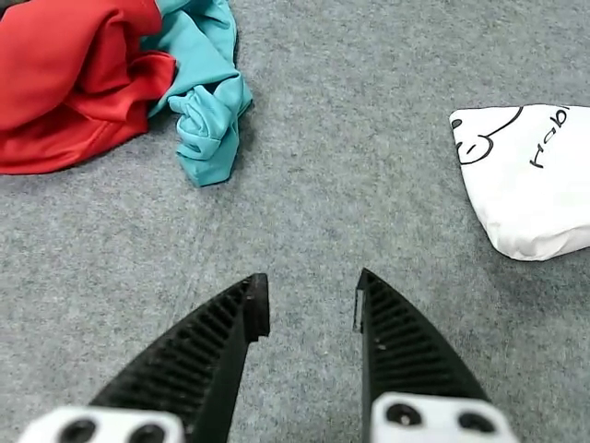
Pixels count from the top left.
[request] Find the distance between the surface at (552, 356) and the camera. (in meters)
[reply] 0.277 m
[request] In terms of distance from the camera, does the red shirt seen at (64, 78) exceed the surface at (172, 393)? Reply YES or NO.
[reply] YES
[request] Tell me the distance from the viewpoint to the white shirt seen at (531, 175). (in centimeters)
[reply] 30.7 cm
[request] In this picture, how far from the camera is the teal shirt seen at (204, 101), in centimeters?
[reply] 30.7 cm
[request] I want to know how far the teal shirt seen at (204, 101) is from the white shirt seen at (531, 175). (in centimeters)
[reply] 24.5 cm
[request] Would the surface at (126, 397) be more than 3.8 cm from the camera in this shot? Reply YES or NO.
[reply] YES
